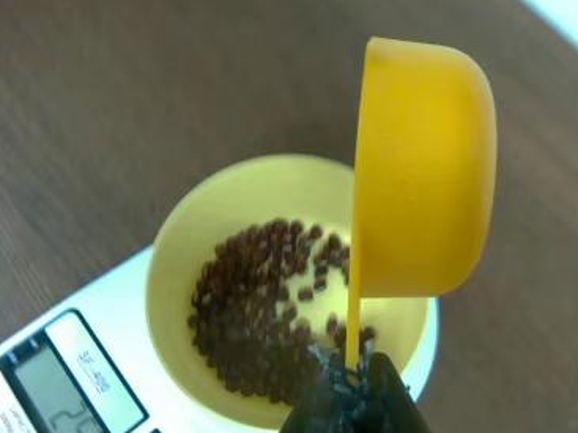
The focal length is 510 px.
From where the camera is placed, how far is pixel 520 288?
30.9cm

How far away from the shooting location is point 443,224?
3.74 inches

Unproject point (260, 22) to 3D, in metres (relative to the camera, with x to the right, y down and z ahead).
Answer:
(-0.021, -0.148, 0.390)

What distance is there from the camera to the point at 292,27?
0.39 meters

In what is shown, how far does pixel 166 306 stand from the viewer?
224 mm

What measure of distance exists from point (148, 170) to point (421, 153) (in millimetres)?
263

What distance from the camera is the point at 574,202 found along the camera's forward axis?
1.109 ft

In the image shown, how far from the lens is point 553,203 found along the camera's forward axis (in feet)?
1.10

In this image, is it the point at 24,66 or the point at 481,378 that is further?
the point at 24,66

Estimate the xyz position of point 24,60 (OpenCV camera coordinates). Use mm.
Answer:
(-174, -105, 362)

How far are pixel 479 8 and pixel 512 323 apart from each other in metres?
0.27

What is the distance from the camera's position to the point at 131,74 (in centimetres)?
36.3

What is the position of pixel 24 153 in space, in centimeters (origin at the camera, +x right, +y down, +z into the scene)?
(-15.8, -3.9, 33.3)

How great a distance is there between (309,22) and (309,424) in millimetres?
372

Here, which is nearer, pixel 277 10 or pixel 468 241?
pixel 468 241

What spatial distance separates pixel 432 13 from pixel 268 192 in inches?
10.09

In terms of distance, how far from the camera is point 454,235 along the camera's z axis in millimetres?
96

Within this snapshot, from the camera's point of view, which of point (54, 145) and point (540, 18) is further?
point (540, 18)

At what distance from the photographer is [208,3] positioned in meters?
0.40

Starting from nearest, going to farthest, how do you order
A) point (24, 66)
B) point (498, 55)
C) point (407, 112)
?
point (407, 112), point (24, 66), point (498, 55)

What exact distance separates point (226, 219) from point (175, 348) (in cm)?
6.3

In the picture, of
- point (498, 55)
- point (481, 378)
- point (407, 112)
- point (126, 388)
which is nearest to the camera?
point (407, 112)

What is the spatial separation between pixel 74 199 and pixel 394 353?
0.21m
